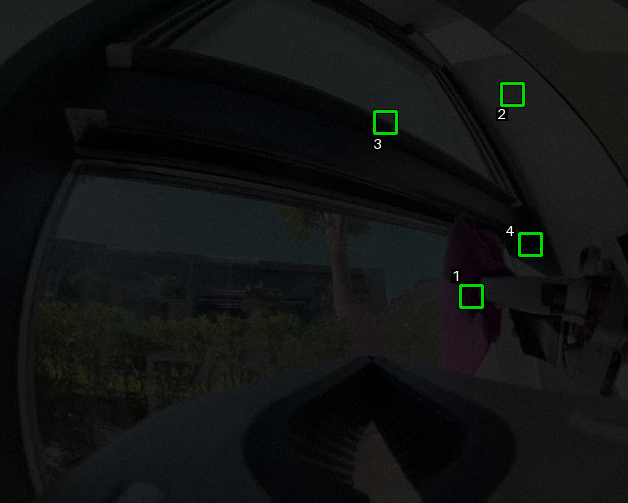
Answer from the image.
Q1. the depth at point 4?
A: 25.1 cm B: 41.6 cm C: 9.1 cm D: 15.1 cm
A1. B

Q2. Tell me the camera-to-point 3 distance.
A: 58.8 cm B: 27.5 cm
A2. B

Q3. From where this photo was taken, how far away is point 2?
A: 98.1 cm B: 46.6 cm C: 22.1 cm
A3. B

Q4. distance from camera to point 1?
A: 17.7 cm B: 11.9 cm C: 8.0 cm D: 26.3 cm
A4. A

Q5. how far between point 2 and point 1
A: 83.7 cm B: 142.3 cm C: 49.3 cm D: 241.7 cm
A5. A

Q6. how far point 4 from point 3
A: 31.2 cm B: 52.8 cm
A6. B

